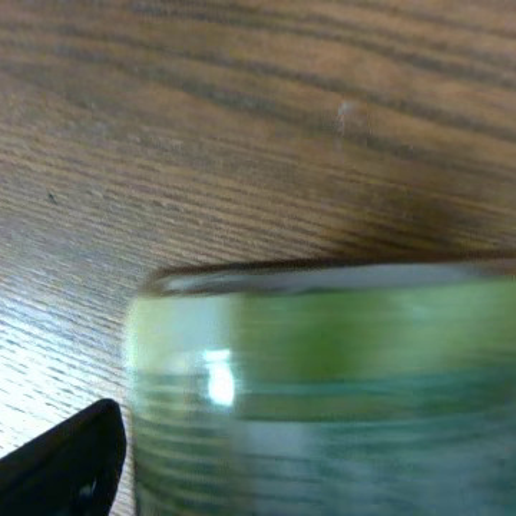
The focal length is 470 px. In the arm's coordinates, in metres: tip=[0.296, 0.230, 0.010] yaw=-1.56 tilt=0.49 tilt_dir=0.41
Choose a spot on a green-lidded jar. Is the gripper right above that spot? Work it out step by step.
Green-lidded jar: at (344, 384)
Going straight down, the gripper lands at: (316, 427)
Offset right in the picture ≈ 0.009 m
Offset up in the picture ≈ 0.015 m
Picture right, in the arm's axes = (cos(yaw), sin(yaw)) = (cos(-1.56), sin(-1.56)) = (0.011, -1.000)
Picture up, in the arm's axes = (-sin(yaw), cos(yaw)) = (1.000, 0.011)
Move = offset right × picture right + offset up × picture up = 0.009 × (0.011, -1.000) + 0.015 × (1.000, 0.011) = (0.015, -0.009) m
Target = tip + move = (0.296, 0.230) + (0.015, -0.009) = (0.311, 0.221) m
Length of the move = √(0.015² + (-0.009)²) = 0.017 m
Lined up (within 0.02 m)? 0.017 < 0.02, so yes
